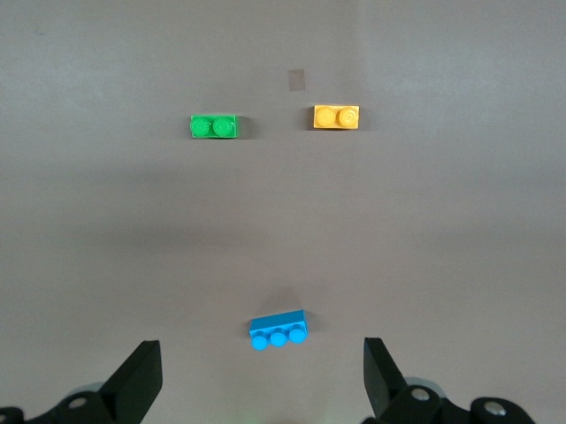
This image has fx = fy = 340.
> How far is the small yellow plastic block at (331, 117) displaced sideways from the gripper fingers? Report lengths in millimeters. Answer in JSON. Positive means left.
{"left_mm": -73}
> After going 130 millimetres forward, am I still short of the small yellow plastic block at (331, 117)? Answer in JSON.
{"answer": true}
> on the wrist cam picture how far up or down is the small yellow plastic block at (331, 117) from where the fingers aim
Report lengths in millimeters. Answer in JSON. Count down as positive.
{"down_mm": -173}
